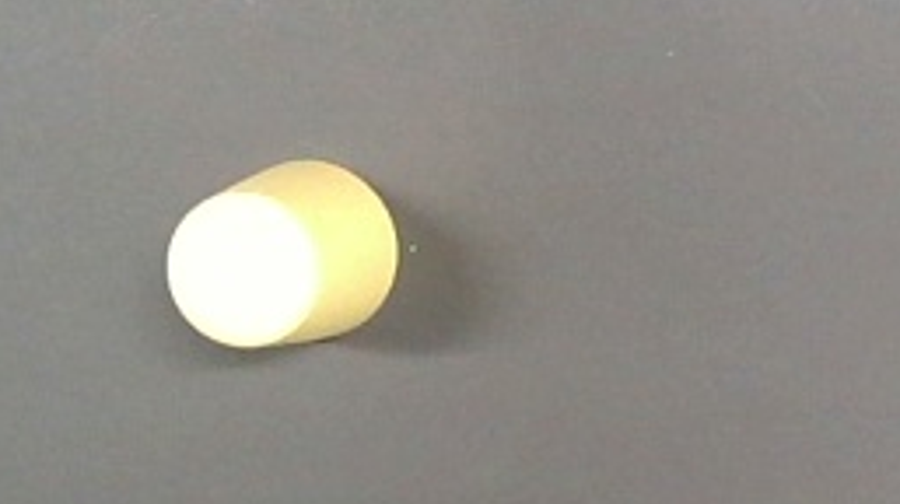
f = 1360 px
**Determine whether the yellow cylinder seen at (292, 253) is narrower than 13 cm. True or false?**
True.

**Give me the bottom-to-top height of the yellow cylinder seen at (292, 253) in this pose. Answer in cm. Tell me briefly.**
The yellow cylinder seen at (292, 253) rises 9.2 cm from the tabletop.

